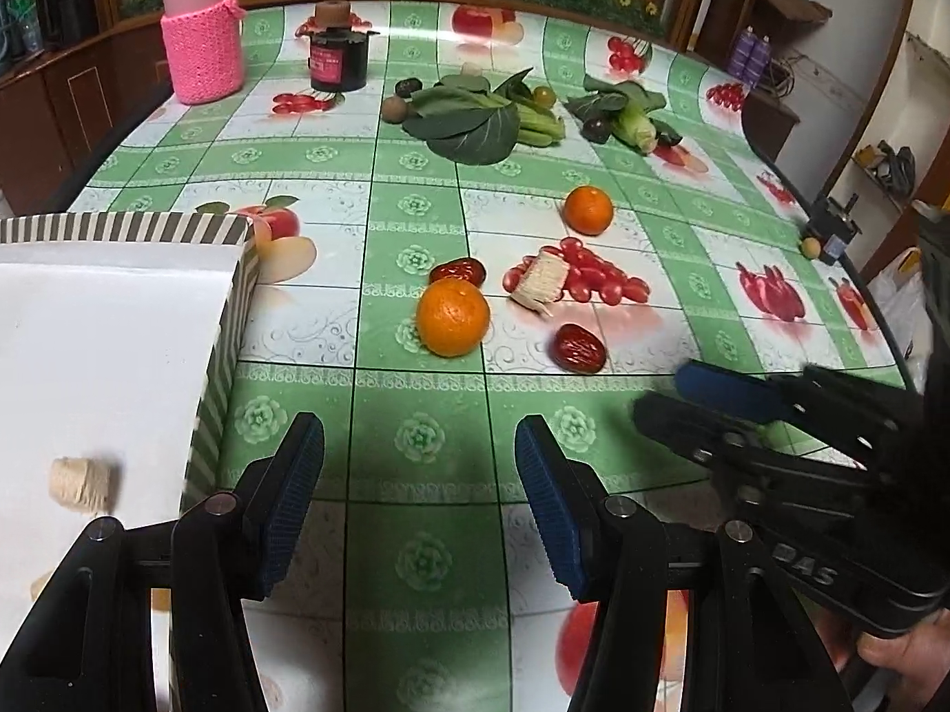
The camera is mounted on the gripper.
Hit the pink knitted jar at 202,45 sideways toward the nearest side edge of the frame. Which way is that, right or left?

Left.

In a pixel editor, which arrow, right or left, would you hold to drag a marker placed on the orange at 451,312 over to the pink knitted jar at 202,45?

Left.

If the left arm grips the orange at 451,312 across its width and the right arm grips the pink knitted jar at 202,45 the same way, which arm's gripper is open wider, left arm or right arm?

Right arm.

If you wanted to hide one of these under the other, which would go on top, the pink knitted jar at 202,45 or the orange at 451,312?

The pink knitted jar.

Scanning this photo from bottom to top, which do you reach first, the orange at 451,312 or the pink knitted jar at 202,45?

The orange.

